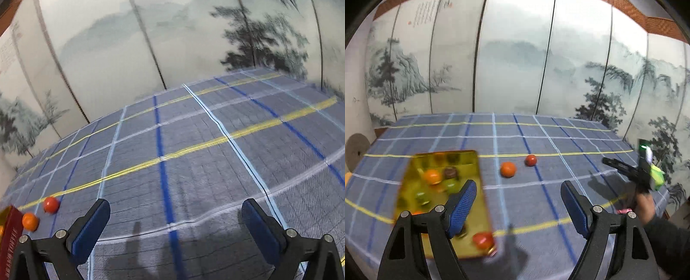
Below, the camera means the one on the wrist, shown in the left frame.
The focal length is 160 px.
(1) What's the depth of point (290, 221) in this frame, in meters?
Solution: Depth: 0.098 m.
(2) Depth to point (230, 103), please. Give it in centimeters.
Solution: Its depth is about 31.1 cm.
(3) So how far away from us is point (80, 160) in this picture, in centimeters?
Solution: Somewhere near 32.2 cm.
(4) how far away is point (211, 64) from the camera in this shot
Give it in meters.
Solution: 0.716 m or so.
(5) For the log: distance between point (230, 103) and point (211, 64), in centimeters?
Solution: Somewhere around 51.4 cm.
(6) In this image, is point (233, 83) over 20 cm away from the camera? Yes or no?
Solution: yes
